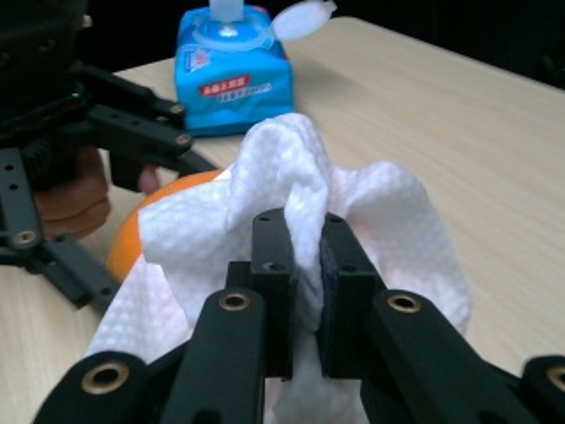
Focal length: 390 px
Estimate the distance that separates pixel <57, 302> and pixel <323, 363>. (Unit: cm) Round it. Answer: 22
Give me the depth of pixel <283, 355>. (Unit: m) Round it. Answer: 0.08
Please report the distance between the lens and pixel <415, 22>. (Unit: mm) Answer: 1389
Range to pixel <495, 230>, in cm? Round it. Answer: 29
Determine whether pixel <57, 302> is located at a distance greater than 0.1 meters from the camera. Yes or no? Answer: Yes
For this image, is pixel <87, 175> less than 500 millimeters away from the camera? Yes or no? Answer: Yes
